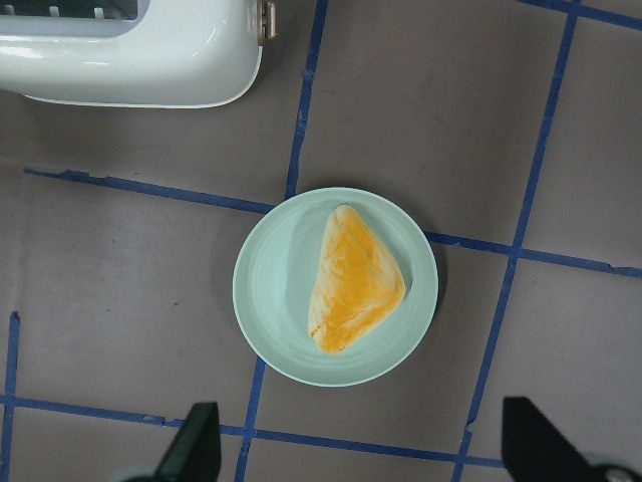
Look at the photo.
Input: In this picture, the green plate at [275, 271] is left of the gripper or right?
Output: Left
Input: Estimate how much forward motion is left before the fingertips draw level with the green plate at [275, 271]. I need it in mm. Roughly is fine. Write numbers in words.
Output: Two hundred ninety-six millimetres
